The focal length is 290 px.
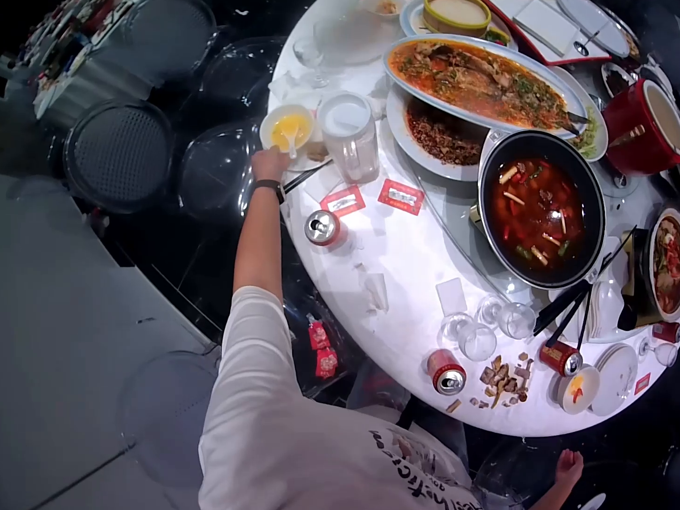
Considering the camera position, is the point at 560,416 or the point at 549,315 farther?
the point at 560,416

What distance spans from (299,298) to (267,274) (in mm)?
677

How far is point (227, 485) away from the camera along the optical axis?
146 mm

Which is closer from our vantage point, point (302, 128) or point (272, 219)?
point (272, 219)

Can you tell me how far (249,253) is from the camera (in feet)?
1.29

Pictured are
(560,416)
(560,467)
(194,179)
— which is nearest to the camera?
(560,467)

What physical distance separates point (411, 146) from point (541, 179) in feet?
0.84

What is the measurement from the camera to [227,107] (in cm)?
120.0

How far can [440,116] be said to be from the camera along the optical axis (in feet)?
1.68

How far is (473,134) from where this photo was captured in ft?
1.68

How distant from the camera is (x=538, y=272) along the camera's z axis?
0.41 metres

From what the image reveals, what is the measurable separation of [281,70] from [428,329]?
743mm

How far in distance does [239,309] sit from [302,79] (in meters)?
0.59

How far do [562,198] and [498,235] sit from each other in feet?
0.53

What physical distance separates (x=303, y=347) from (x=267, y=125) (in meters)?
0.85

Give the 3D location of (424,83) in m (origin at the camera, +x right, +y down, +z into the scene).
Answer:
(0.161, -0.337, 0.468)

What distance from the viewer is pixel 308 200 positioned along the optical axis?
24.35 inches

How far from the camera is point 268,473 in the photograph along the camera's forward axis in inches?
6.36

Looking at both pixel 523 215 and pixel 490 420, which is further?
pixel 490 420

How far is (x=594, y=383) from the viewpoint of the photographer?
1.457ft

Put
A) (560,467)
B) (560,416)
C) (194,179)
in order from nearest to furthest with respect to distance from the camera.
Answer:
(560,467) < (560,416) < (194,179)

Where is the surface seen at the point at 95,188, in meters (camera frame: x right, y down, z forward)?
(-0.794, -0.232, 0.659)

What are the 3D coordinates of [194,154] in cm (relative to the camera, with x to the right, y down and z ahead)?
(-61.9, -43.4, 105.4)
